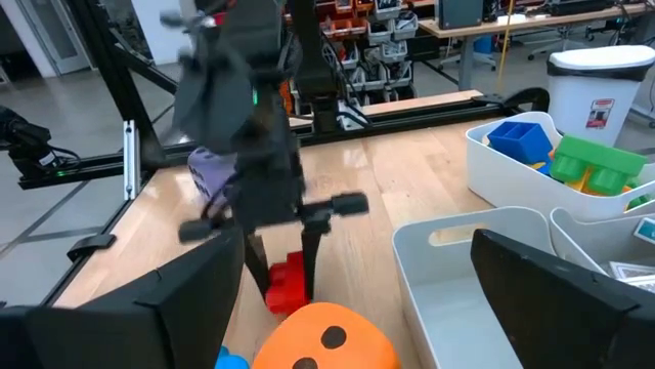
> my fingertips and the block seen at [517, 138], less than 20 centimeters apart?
No
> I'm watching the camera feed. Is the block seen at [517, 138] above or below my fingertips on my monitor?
Above
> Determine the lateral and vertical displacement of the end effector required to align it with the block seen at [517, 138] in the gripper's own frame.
Right by 23.8 centimeters, down by 3.9 centimeters
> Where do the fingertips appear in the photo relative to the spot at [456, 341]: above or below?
Above
